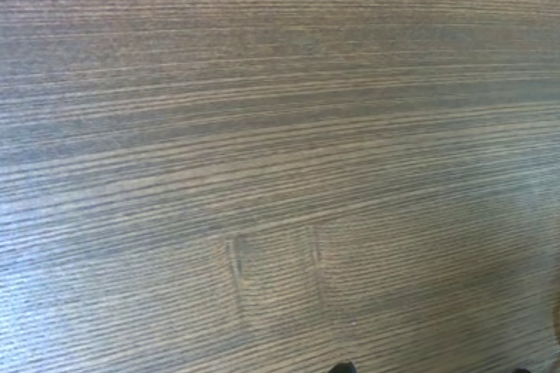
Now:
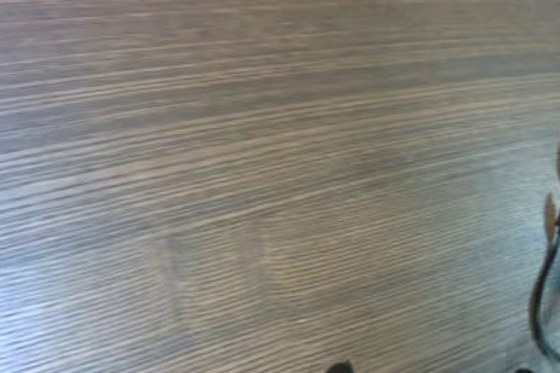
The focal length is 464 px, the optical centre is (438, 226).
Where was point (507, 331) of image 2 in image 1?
[541, 343]
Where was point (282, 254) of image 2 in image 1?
[338, 258]
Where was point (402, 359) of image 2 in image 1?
[442, 365]
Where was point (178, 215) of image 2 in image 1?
[246, 217]
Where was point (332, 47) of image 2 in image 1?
[392, 66]
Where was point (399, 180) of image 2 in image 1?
[447, 193]
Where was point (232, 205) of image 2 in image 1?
[295, 210]
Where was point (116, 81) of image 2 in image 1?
[197, 90]
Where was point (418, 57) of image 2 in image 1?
[468, 78]
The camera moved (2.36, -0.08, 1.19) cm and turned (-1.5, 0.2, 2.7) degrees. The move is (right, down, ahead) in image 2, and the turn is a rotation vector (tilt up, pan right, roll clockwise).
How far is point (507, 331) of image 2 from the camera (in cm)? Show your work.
In image 1: (541, 343)
Lens distortion: small
Corrected for the turn = (541, 343) rotated by (1.5, -0.2, -2.7) degrees = (544, 325)
Parallax in x = 544 - 507 = 37 px
Pixels from centre = 544 - 438 = 106 px
Depth = (focal length * move right - pixels from centre * move ahead) / parallax = (464 * 2.36 - 106 * 1.19) / 37 = (1095.04 - 126.14) / 37 = 968.9 / 37 = 26.2 cm
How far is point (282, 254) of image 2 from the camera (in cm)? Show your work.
In image 1: (338, 258)
Lens distortion: small
Corrected for the turn = (338, 258) rotated by (1.5, -0.2, -2.7) degrees = (338, 251)
Parallax in x = 338 - 282 = 56 px
Pixels from centre = 338 - 438 = -100 px
Depth = (focal length * move right - pixels from centre * move ahead) / parallax = (464 * 2.36 - (-100) * 1.19) / 56 = (1095.04 - (-119)) / 56 = 1214.04 / 56 = 21.7 cm
